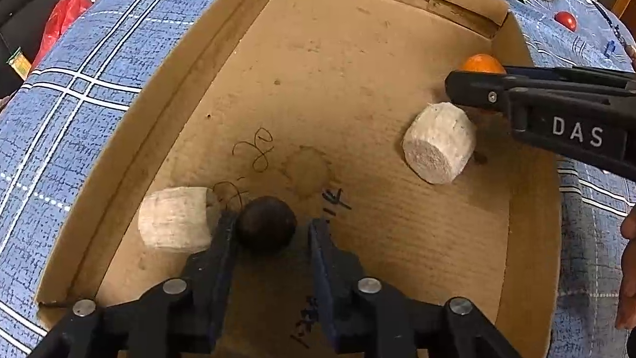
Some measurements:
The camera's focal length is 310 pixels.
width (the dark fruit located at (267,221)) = 22 millimetres
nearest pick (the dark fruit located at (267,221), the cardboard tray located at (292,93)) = The dark fruit
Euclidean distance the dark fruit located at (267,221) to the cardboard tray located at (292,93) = 85 millimetres
